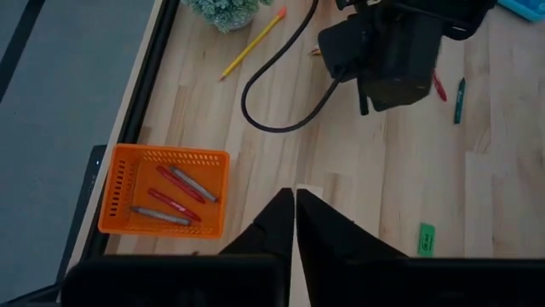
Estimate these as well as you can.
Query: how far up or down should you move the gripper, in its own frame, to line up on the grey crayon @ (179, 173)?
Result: Down by 106 mm
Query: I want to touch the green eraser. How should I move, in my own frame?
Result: Right by 223 mm, down by 213 mm and forward by 254 mm
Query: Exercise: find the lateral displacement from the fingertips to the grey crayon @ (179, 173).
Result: Left by 150 mm
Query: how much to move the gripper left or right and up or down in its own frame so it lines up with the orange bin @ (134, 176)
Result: Left by 213 mm and down by 107 mm
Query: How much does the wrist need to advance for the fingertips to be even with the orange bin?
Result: 266 mm
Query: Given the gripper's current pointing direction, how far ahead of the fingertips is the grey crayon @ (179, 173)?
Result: 272 mm
